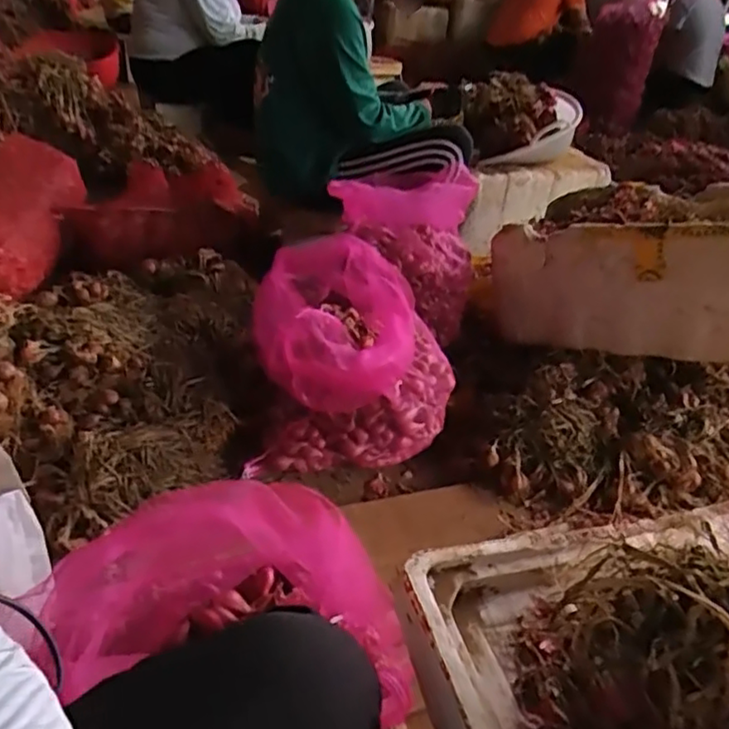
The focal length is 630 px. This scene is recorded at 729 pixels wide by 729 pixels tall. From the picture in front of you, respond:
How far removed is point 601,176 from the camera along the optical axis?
1.934 metres

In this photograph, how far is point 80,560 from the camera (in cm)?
66.9

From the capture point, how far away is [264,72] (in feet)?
5.268

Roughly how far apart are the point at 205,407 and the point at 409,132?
2.653 feet

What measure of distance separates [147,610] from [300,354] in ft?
1.600

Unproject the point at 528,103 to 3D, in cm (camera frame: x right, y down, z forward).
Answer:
(50.2, -79.9, 194.2)

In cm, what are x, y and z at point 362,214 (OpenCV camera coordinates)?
(-0.4, -32.6, 137.2)

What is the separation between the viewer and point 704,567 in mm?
397

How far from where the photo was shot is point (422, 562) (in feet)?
1.558

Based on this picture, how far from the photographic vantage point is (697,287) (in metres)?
1.219

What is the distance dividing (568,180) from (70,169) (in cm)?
135.4

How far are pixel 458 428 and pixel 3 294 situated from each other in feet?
2.863

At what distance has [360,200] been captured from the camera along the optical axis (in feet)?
4.389

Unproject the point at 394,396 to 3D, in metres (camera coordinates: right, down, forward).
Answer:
(0.051, 0.054, 1.066)

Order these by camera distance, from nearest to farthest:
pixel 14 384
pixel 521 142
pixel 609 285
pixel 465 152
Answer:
1. pixel 14 384
2. pixel 609 285
3. pixel 465 152
4. pixel 521 142

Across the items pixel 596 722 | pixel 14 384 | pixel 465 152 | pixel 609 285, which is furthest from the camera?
pixel 465 152

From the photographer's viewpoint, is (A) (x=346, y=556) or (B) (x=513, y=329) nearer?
(A) (x=346, y=556)

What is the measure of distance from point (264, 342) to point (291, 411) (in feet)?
0.441

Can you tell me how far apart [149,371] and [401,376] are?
0.437 m

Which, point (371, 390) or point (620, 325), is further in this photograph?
point (620, 325)

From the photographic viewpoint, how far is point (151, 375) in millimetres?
1095

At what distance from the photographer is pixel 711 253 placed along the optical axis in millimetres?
1197

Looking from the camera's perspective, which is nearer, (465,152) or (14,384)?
(14,384)
